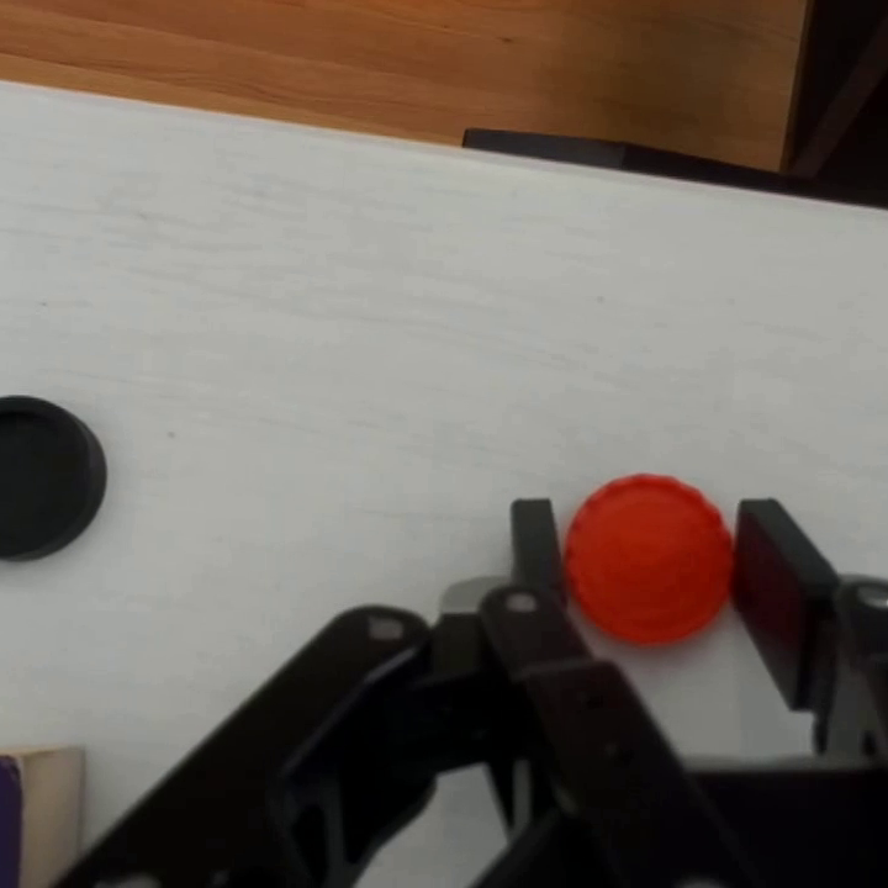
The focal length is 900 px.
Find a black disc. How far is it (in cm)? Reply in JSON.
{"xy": [14, 472], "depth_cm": 17.3}
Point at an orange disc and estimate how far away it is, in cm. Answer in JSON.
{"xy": [649, 546], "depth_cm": 16.6}
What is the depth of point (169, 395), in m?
0.18
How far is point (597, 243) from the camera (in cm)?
19.1
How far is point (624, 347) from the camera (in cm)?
18.6
